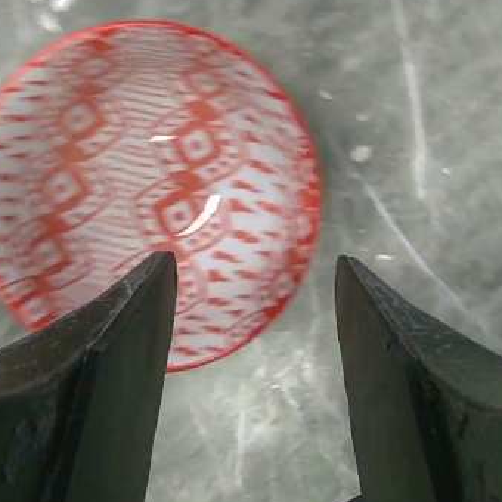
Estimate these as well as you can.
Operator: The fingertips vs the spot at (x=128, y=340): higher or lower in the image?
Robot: In the image, the fingertips appear higher than the spot at (x=128, y=340).
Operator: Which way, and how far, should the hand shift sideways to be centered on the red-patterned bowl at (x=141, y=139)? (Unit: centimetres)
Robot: It comes to 5.1 centimetres left.
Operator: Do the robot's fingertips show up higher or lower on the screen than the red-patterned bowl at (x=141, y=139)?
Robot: In the image, the robot's fingertips appear lower than the red-patterned bowl at (x=141, y=139).
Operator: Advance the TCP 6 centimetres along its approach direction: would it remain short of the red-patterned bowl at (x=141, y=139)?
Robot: yes
